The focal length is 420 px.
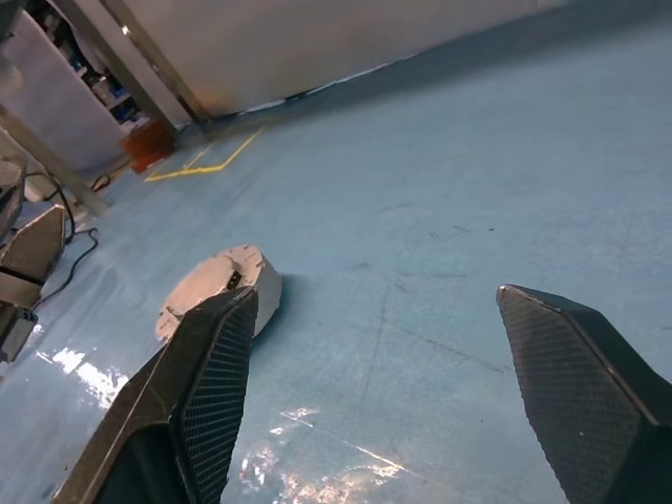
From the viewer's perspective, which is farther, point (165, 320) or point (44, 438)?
point (44, 438)

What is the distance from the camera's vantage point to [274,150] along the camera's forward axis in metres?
0.587

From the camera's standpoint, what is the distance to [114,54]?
868mm

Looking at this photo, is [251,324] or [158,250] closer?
[251,324]

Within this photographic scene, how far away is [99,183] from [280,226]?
83.5 cm

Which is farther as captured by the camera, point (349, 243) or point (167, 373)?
point (349, 243)

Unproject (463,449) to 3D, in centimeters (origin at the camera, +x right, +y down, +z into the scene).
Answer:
(5.5, 8.0, 17.1)

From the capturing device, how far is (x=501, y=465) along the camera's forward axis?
0.160 metres

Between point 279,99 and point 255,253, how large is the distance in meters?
0.578

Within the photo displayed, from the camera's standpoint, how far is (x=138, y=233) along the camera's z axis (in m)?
0.625

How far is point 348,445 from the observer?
0.652 ft

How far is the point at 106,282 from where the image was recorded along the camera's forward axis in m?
0.540

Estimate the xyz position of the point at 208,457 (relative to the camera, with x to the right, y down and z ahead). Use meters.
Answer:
(-0.021, 0.034, 0.070)

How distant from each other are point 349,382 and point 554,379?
0.155 m

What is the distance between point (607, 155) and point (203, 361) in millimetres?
280

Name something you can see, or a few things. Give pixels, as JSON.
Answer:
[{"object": "closed housing", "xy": [221, 289]}]

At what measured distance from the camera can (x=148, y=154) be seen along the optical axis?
0.894 metres

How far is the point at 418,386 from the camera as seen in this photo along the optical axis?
203mm
